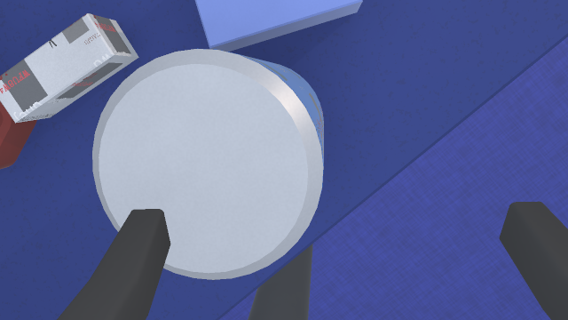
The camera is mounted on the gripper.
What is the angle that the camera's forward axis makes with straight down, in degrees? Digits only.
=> 12
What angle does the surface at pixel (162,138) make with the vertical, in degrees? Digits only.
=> 90
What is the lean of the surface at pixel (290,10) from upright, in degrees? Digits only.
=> 90
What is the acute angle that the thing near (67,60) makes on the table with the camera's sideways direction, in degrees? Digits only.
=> 31
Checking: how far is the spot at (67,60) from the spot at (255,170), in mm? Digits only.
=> 143
